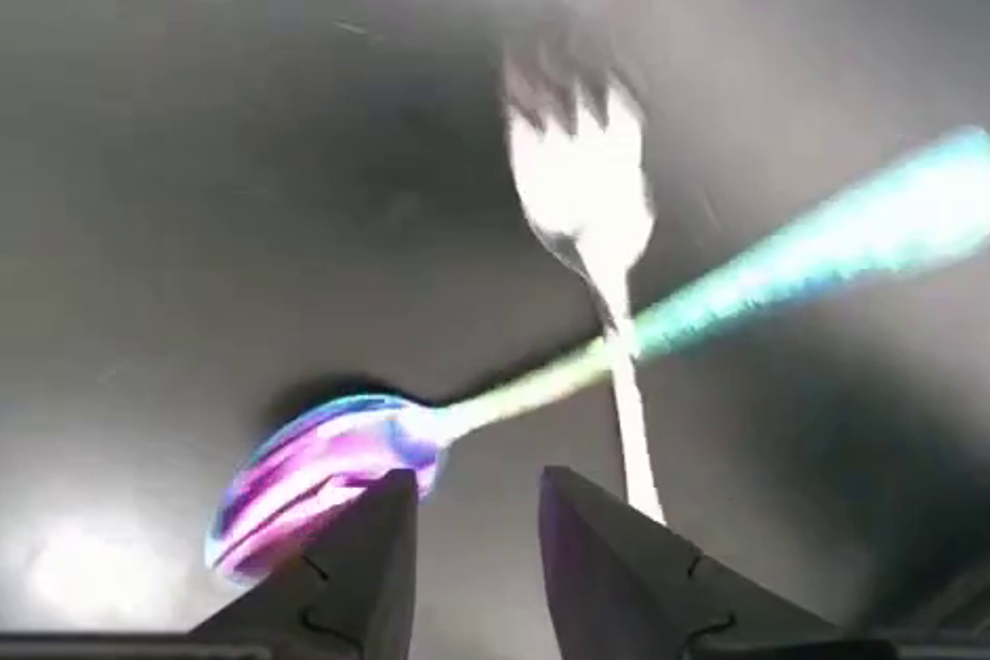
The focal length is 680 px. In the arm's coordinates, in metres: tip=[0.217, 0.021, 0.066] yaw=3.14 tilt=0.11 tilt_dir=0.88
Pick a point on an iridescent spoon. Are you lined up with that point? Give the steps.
Iridescent spoon: pixel (902, 223)
Going straight down, the gripper lands at: (468, 334)
Error right in the image ≈ 0.099 m
Error up in the image ≈ 0.029 m
Image right, in the arm's axes = (cos(yaw), sin(yaw)) = (cos(3.14), sin(3.14)) = (-1.000, 0.002)
Image up, in the arm's axes = (-sin(yaw), cos(yaw)) = (-0.002, -1.000)
Move = error right * image right + error up * image up = 0.099 * (-1.000, 0.002) + 0.029 * (-0.002, -1.000) = (-0.099, -0.029) m
Goal = tip + move = (0.217, 0.021) + (-0.099, -0.029) = (0.118, -0.008) m
Distance to move = sqrt((-0.099)^2 + (-0.029)^2) = 0.103 m
Lined up (within 0.02 m)? 0.103 >= 0.02, so no
